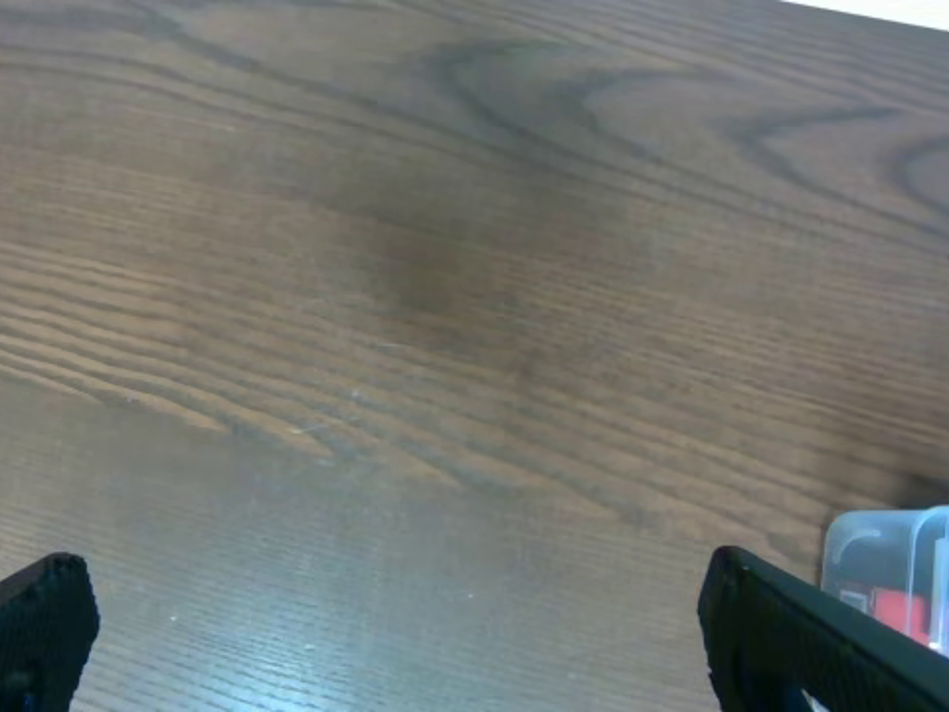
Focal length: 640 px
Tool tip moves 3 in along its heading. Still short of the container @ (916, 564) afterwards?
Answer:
yes
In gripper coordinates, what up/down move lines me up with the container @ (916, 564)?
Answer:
down 5.7 in
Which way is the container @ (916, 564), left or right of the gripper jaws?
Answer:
right
